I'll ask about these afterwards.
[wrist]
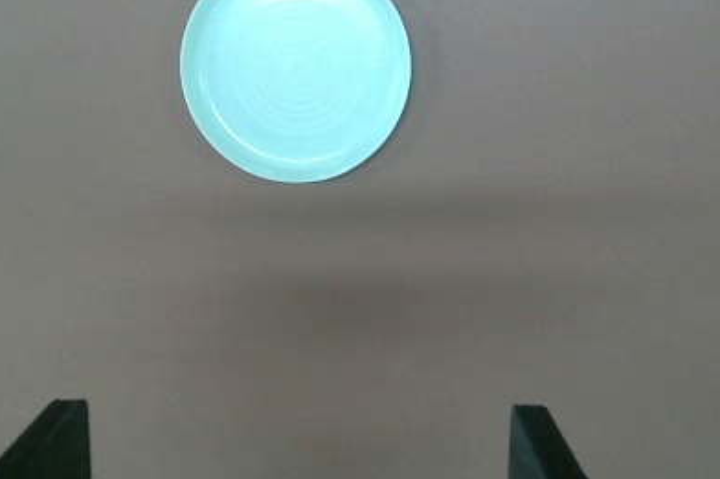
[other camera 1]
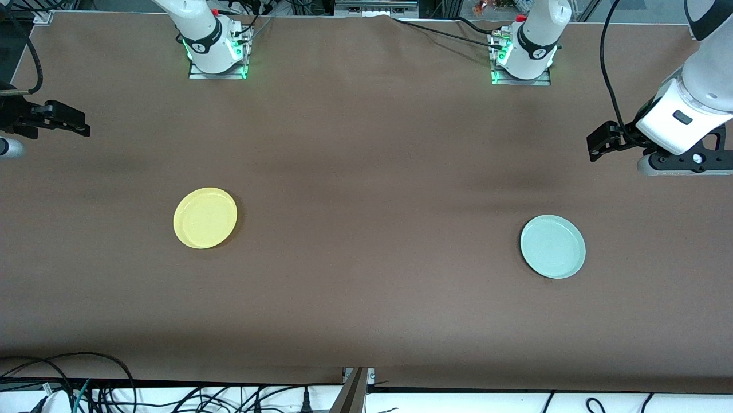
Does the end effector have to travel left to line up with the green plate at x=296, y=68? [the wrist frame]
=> Yes.
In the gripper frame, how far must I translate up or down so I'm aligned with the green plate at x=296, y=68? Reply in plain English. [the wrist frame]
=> You need 9.2 centimetres up.
